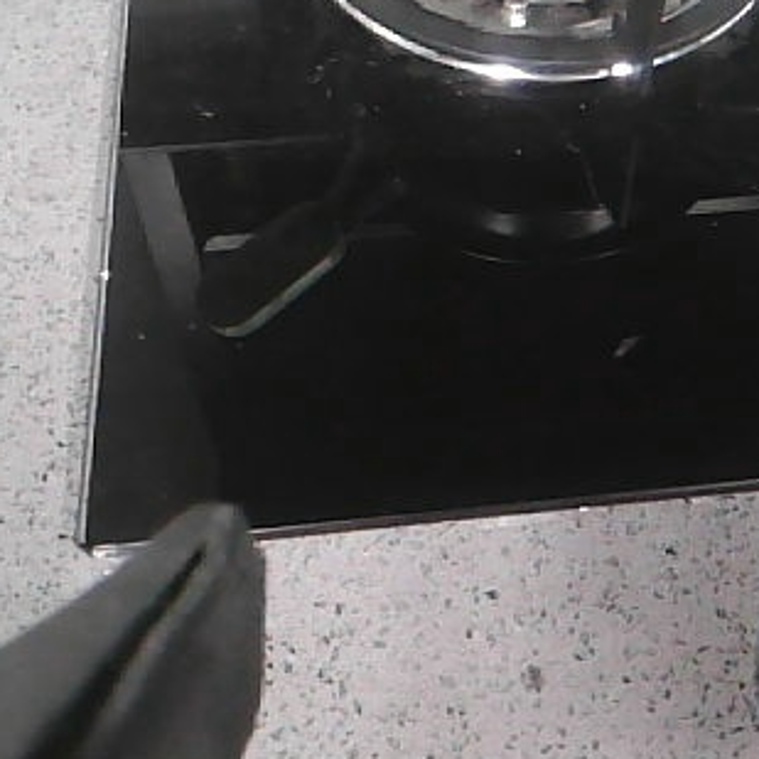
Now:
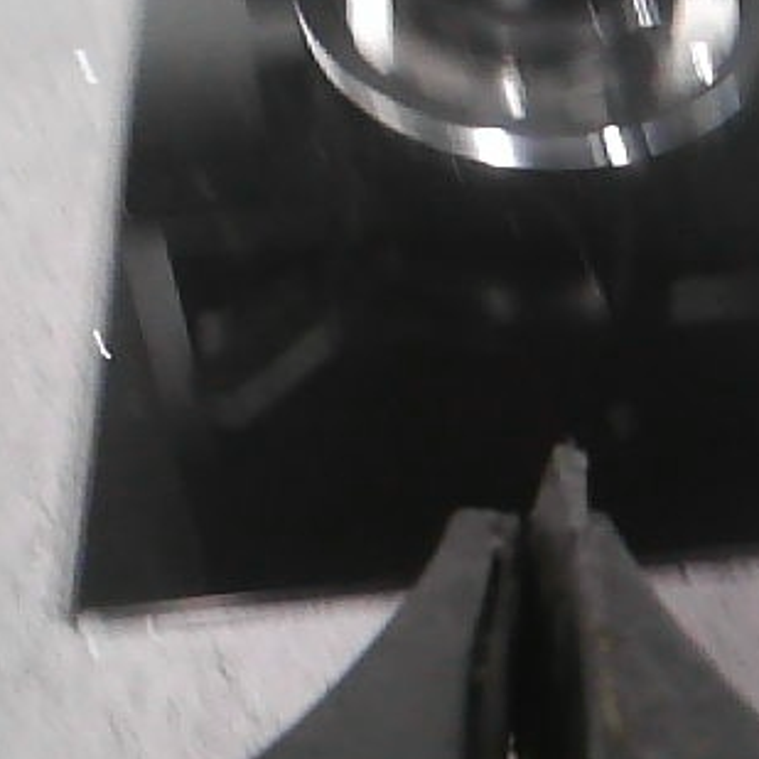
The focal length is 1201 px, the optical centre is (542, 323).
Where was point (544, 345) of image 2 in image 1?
[547, 270]
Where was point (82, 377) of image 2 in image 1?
[85, 300]
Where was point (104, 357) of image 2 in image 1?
[106, 278]
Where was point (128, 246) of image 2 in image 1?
[132, 170]
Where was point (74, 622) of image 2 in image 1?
[87, 544]
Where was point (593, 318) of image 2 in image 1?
[598, 232]
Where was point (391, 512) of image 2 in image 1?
[396, 438]
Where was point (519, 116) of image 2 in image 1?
[522, 36]
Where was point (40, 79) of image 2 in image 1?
[37, 0]
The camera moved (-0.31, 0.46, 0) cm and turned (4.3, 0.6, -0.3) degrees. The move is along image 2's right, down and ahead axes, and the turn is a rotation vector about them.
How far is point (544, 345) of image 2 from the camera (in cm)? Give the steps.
Same point in image 1: (547, 270)
Lens distortion: small
Without the rotation = (547, 270) rotated by (-4.3, -0.6, 0.3) degrees = (534, 360)
Shift in y = 360 - 345 = 15 px
Pixels from centre = 360 - 323 = 37 px
Depth = (focal length * move down - pixels from centre * move ahead) / shift = (1201 * 0.46 - 37 * 0) / 15 = (552.46 - 0) / 15 = 552.46 / 15 = 36.8 cm
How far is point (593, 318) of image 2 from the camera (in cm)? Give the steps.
Same point in image 1: (598, 232)
Lens distortion: small
Without the rotation = (598, 232) rotated by (-4.3, -0.6, 0.3) degrees = (585, 323)
Shift in x = 585 - 593 = -8 px, too small to triangulate
Depth: about 36.7 cm
